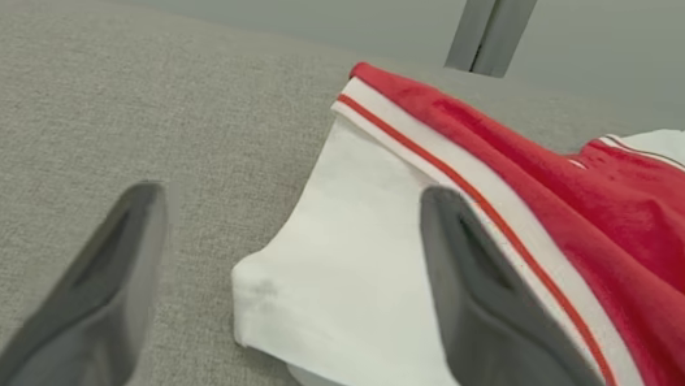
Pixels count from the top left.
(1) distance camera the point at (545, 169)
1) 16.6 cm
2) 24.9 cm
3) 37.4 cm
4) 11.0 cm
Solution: 2)
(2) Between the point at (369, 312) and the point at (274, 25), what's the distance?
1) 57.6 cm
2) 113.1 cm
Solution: 1)
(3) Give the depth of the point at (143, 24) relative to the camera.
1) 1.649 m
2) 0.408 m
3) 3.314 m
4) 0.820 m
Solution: 2)
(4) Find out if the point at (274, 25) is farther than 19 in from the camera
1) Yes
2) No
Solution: 1)
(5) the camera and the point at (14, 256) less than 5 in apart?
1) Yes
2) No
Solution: 2)
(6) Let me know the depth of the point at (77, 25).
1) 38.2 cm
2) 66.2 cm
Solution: 1)
